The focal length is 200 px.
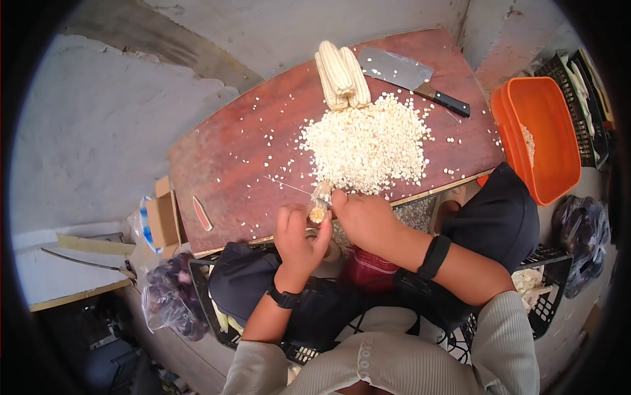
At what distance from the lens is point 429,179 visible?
1.260 feet

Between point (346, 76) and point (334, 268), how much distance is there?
26.90 inches

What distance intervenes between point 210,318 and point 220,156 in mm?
700

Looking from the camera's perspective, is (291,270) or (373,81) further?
(373,81)

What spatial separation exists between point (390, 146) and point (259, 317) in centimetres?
41.2

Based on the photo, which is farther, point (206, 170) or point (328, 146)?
point (206, 170)

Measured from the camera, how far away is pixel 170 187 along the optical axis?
76.6cm

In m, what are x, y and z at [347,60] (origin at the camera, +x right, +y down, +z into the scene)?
(0.068, -0.299, 0.358)

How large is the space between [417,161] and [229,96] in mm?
532

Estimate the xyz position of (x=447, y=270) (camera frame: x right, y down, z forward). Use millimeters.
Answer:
(178, 97, 216)

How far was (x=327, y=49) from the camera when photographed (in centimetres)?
33.5

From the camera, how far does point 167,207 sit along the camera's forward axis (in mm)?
774

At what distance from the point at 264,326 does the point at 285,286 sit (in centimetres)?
9.8

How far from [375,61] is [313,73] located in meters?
0.155

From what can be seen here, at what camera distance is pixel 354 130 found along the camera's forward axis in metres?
0.386

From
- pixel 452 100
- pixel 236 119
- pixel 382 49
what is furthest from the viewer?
pixel 236 119

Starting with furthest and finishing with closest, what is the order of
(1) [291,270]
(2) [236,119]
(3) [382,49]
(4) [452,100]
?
1. (2) [236,119]
2. (3) [382,49]
3. (4) [452,100]
4. (1) [291,270]

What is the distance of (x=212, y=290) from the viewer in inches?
13.70

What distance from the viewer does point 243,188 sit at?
504 millimetres

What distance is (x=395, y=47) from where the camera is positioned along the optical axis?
362 millimetres

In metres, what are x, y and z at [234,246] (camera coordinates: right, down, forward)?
(-0.206, 0.123, 0.475)

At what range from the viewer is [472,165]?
34.9 centimetres

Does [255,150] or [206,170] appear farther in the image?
[206,170]
